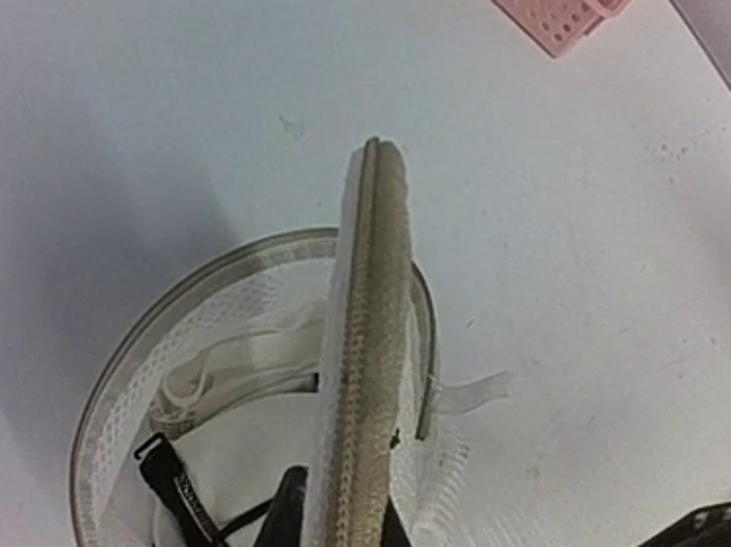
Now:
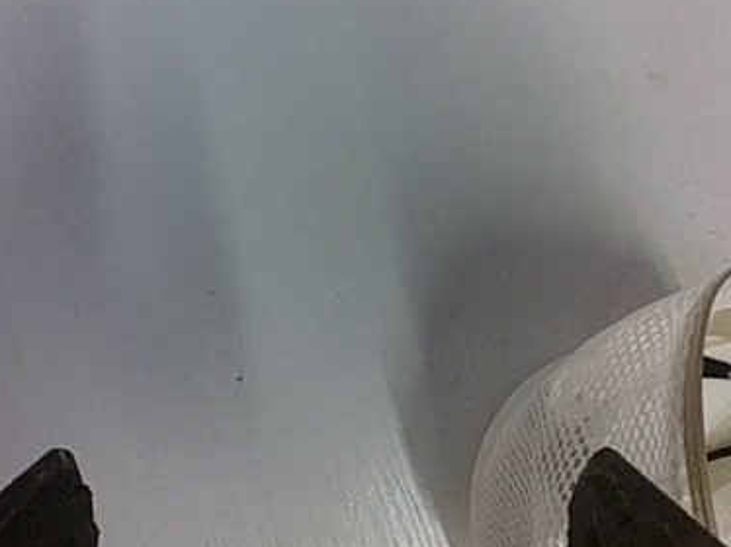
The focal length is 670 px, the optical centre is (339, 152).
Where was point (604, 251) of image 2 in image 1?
hidden
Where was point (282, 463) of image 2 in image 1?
out of view
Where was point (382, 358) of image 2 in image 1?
[50, 394]
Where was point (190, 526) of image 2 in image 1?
out of view
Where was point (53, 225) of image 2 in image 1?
out of view
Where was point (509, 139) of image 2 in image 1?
[148, 198]
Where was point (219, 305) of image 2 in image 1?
out of view
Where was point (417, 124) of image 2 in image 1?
[67, 194]
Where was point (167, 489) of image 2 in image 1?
out of view
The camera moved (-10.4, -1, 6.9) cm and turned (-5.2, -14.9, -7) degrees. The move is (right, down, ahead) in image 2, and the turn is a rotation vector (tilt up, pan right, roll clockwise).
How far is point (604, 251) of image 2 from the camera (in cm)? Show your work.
Same point in image 1: hidden, so can't triangulate
Depth ≈ 34.3 cm
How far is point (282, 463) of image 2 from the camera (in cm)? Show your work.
Same point in image 1: out of view, so can't triangulate
Depth ≈ 29.2 cm
